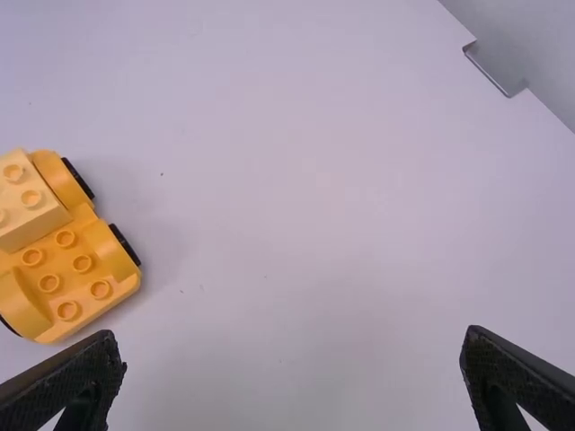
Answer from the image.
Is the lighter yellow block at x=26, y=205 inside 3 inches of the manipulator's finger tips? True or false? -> false
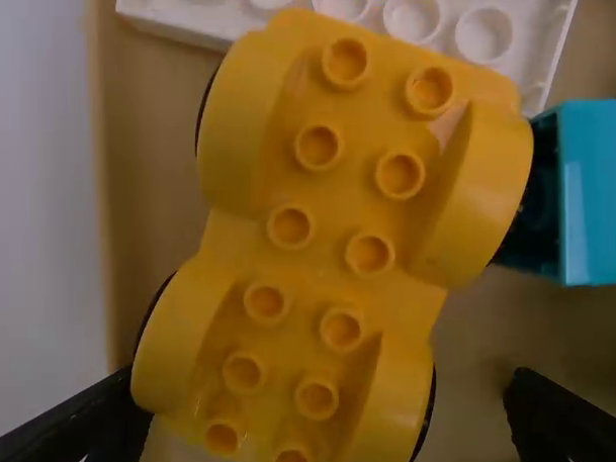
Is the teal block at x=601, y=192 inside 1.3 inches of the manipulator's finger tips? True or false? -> false
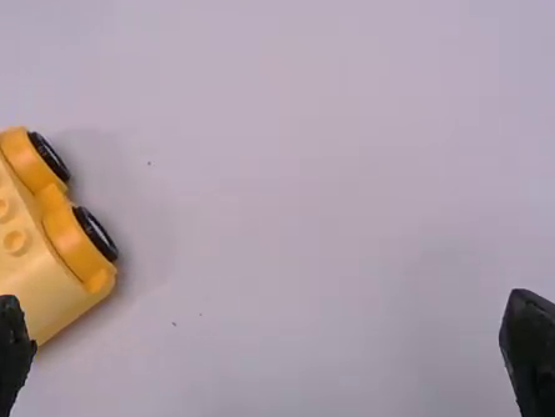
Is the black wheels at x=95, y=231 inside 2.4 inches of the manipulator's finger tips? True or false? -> false
